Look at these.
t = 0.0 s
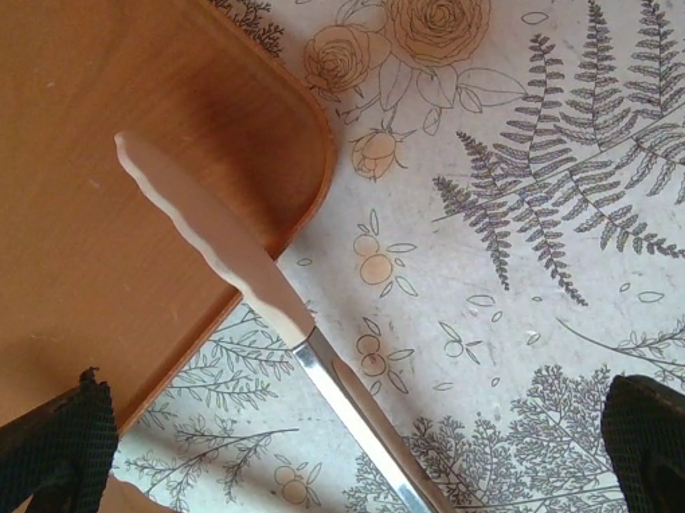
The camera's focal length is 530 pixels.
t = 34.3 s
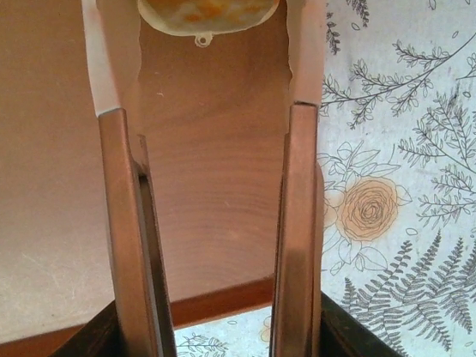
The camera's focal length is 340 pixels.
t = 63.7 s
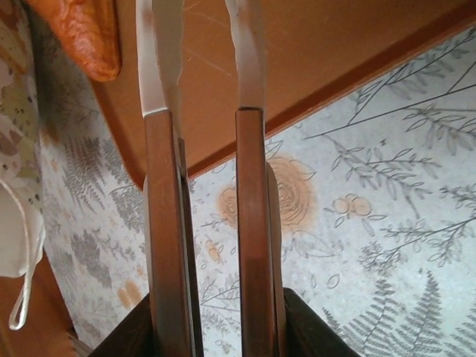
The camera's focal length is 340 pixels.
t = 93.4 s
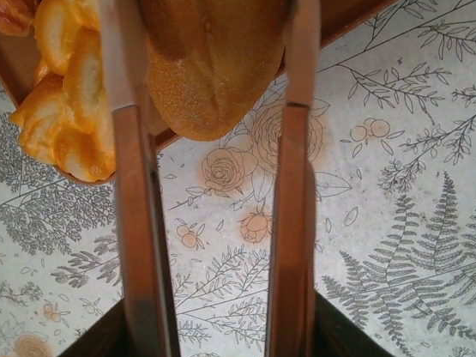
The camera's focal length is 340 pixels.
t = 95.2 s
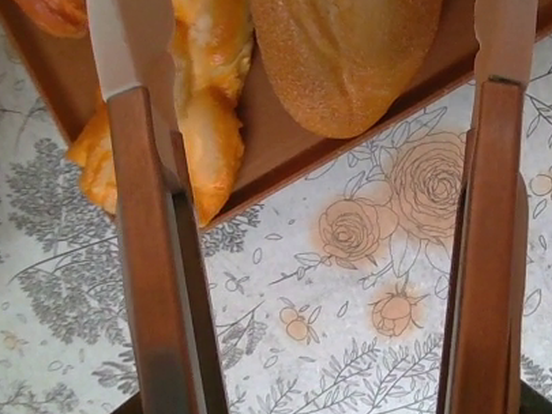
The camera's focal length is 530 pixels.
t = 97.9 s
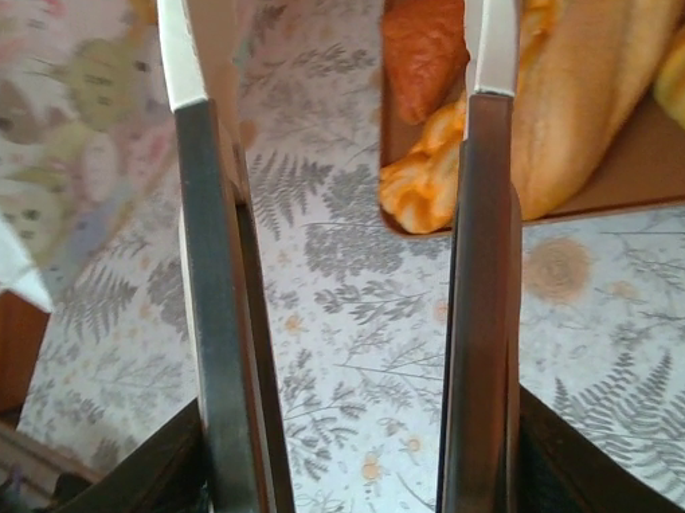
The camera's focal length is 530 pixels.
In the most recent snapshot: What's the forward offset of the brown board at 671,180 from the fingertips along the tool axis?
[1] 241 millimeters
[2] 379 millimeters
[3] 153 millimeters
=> 1
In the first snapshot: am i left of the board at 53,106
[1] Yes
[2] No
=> 2
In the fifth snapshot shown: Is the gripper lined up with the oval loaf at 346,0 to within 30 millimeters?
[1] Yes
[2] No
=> 2
